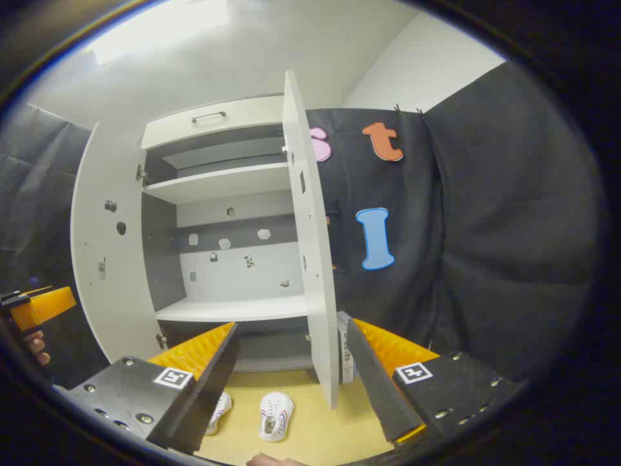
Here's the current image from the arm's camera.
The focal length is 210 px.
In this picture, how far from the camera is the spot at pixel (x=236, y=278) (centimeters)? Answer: 75.8
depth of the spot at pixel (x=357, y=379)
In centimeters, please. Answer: 51.1
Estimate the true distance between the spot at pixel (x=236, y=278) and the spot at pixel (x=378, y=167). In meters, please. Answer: 0.880
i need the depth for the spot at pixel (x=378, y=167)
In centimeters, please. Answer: 95.9
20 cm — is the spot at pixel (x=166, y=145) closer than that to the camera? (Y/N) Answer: N
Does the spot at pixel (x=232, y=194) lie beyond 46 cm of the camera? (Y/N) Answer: Y
